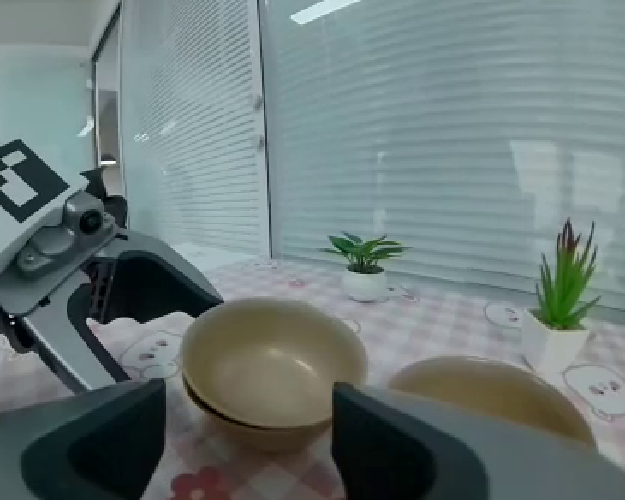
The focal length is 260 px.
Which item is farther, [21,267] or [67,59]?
[67,59]

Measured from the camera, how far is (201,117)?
0.720m

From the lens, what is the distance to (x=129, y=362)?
0.202 metres

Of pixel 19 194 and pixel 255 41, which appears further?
pixel 255 41

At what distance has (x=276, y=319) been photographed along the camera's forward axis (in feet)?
0.591

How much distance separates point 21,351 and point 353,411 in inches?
8.07

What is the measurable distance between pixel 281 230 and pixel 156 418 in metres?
0.571

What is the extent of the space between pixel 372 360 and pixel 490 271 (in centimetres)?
29.9

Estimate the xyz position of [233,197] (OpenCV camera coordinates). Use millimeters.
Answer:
(-217, -150, 693)

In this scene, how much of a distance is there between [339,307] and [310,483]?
249 millimetres

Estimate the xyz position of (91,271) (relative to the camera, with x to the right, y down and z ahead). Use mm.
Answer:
(-166, 15, 149)

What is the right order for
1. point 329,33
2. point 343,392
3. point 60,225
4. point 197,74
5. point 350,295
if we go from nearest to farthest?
point 343,392 < point 60,225 < point 350,295 < point 329,33 < point 197,74

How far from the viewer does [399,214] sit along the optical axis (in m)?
0.475

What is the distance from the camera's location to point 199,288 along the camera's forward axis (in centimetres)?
18.8

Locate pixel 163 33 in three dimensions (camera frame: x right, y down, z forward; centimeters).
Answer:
(-55.6, -91.6, 76.7)

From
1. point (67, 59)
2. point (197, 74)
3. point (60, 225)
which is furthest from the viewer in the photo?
point (67, 59)

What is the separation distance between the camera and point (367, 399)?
76 millimetres

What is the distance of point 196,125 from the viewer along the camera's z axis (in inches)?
29.15

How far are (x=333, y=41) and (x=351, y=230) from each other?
1.287 feet

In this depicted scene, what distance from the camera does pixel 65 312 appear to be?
10.0cm

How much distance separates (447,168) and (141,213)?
1.291m

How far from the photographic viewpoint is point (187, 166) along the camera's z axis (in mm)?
806

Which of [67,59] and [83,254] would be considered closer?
[83,254]
